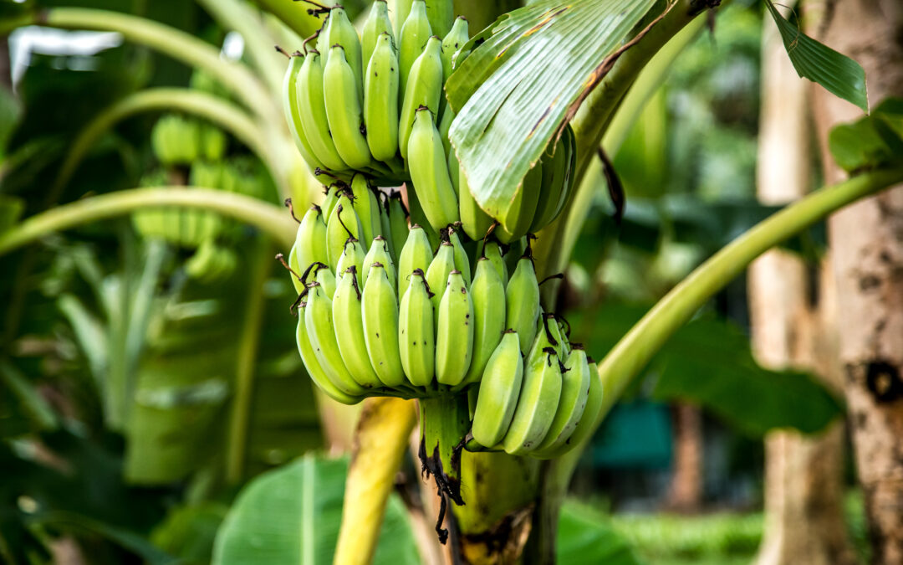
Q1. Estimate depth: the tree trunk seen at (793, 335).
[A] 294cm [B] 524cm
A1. [A]

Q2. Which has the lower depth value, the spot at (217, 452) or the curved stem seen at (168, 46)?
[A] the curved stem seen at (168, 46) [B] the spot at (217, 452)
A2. [A]

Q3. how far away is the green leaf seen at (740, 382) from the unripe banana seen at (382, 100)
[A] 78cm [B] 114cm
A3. [B]

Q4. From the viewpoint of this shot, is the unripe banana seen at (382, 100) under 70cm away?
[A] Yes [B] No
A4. [B]

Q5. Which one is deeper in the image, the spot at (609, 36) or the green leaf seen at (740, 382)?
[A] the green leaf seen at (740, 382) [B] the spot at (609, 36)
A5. [A]

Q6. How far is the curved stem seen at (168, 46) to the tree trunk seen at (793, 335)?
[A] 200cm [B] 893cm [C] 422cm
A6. [A]

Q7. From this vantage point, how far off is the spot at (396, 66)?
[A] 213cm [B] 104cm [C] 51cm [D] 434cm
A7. [B]

